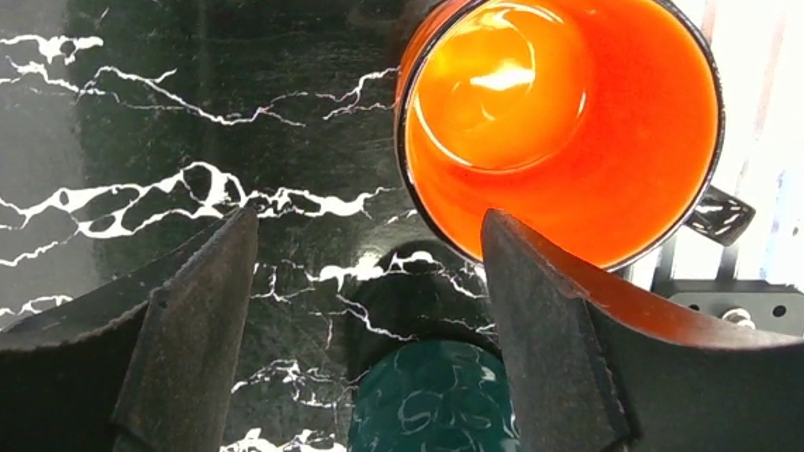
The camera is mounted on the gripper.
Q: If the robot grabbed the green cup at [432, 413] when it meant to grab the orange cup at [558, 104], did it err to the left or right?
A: Left
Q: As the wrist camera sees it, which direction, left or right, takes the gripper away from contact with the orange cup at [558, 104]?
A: Left
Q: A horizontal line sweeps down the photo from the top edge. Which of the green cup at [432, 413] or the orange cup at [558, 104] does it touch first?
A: The orange cup
